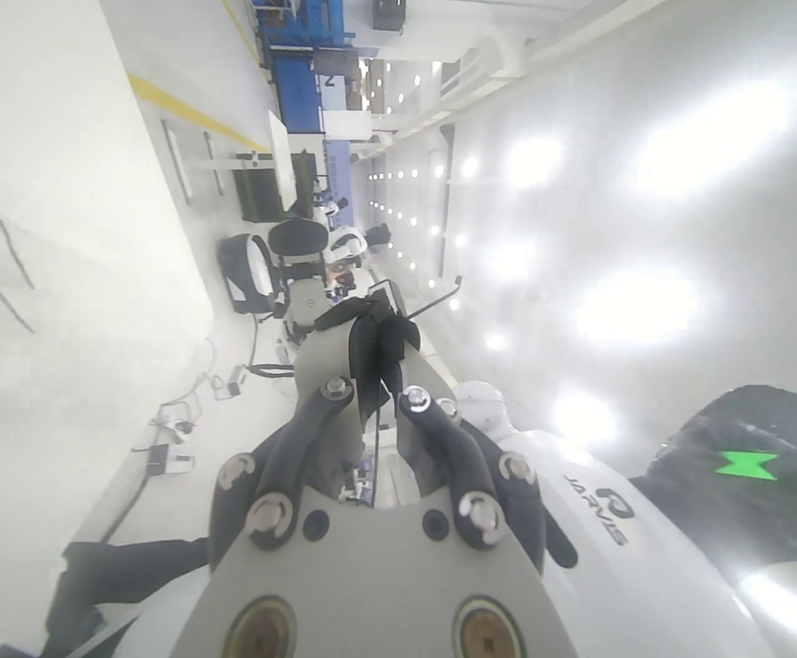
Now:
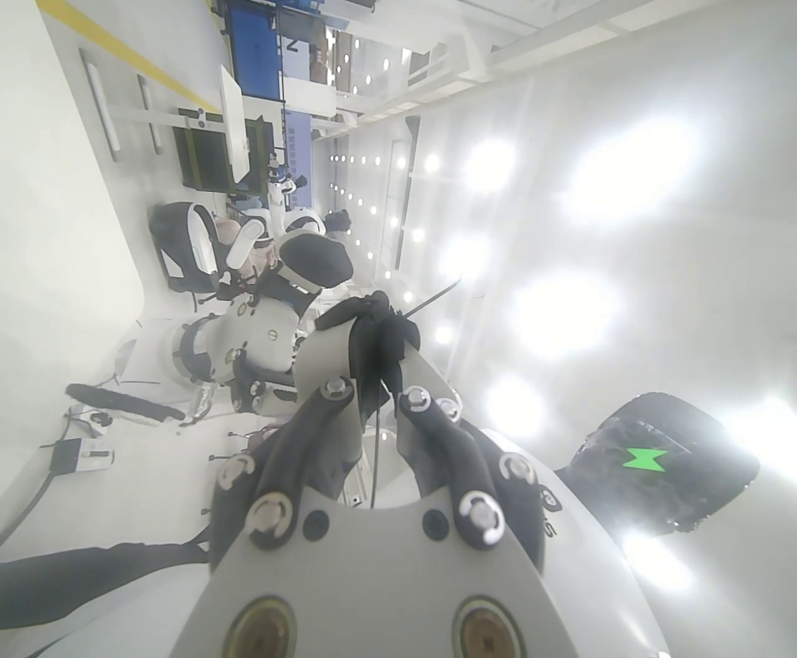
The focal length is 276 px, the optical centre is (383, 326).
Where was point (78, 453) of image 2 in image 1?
[166, 457]
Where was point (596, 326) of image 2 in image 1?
[679, 322]
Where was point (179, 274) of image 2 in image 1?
[242, 298]
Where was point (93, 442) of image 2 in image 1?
[178, 447]
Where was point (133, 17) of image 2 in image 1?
[200, 85]
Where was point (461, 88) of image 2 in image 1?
[495, 88]
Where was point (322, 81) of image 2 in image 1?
[358, 108]
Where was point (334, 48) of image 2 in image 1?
[367, 75]
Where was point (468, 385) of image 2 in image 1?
[526, 391]
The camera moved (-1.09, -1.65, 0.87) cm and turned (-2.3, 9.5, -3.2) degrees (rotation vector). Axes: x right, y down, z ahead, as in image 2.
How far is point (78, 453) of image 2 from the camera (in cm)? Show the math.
In image 1: (166, 457)
Lens distortion: small
Corrected for the turn = (166, 457) rotated by (2.3, -9.5, 3.2) degrees = (77, 449)
Shift in y = 449 - 453 = -4 px, too small to triangulate
Estimated depth ≈ 121.4 cm
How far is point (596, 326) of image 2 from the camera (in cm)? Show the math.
In image 1: (679, 322)
Lens distortion: small
Corrected for the turn = (679, 322) rotated by (2.3, -9.5, 3.2) degrees = (595, 325)
Shift in x = 595 - 596 = -1 px, too small to triangulate
Estimated depth ≈ 370.8 cm
